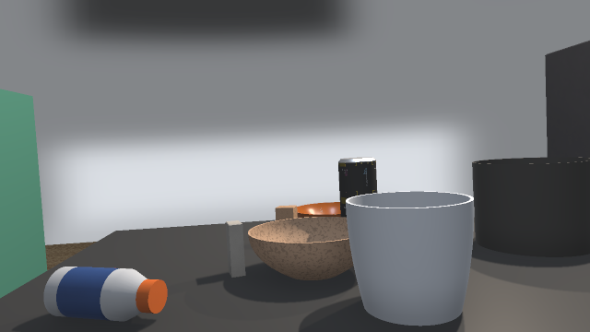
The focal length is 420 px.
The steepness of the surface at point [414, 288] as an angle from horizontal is 81 deg.
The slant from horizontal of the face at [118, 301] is 86 deg.
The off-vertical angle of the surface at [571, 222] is 1 deg.
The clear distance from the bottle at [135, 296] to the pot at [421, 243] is 18.0 cm.
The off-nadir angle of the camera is 87 deg.
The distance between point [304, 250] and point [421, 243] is 14.0 cm.
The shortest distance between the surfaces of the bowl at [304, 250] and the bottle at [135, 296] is 11.0 cm.
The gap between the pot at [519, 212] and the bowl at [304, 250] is 17.3 cm.
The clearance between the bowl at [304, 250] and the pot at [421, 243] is 1.7 cm.
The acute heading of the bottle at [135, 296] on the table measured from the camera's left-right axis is 16 deg.
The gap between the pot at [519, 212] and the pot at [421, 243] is 17.2 cm.
